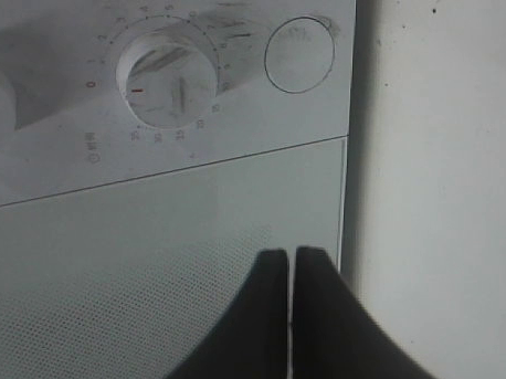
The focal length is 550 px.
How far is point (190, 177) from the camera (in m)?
0.26
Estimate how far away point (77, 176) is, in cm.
23.3
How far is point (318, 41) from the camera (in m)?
0.26
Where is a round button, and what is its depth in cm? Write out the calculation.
Pixel: (301, 46)
Edge pixels: (299, 18), (299, 92)
Size in pixels = 92 − 18 = 74 px
Physical size ≈ 3.4 cm
Depth = focal length × physical size ÷ size in pixels = 550 × 3.4 ÷ 74 = 25.3 cm
